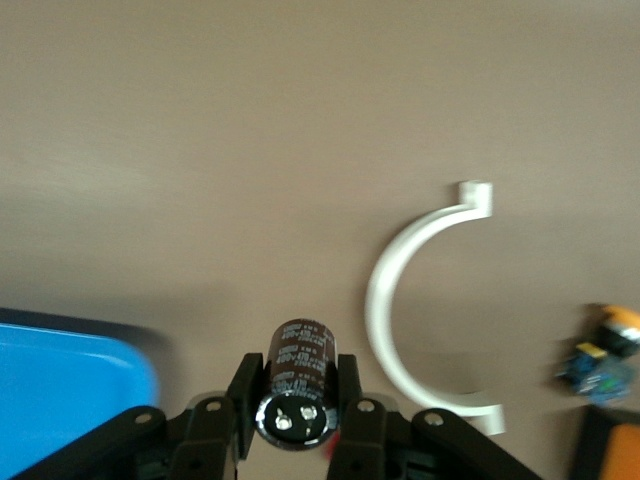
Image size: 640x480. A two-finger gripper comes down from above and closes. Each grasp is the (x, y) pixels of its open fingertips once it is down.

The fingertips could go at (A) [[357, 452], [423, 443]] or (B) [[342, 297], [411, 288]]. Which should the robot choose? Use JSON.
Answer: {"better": "B", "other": "misses"}

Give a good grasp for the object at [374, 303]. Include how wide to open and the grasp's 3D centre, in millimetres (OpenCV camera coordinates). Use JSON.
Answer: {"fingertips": [[352, 323], [397, 317]], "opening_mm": 35, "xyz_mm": [40, 58, 298]}

